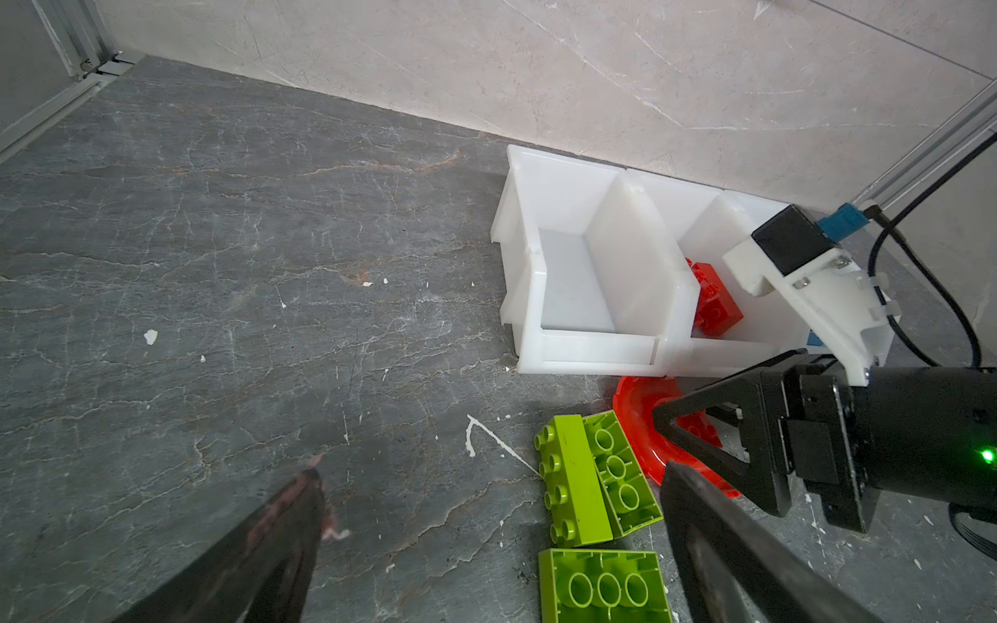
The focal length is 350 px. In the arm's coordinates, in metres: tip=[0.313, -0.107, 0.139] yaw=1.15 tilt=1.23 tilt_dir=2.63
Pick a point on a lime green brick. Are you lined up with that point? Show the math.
Lime green brick: at (573, 498)
Going straight down, the gripper lands at: (436, 569)
Offset right in the image: about 0.067 m
Offset up in the image: about 0.028 m
Image right, in the arm's axes = (cos(yaw), sin(yaw)) = (cos(1.15), sin(1.15)) = (0.408, 0.913)
Image up, in the arm's axes = (-sin(yaw), cos(yaw)) = (-0.913, 0.408)
Move = offset right * image right + offset up * image up = 0.067 * (0.408, 0.913) + 0.028 * (-0.913, 0.408) = (0.002, 0.073) m
New position = tip + move = (0.313, -0.107) + (0.002, 0.073) = (0.315, -0.034) m
Length of the move = sqrt(0.002^2 + 0.073^2) = 0.073 m
Lined up (within 0.02 m)? 0.073 >= 0.02, so no
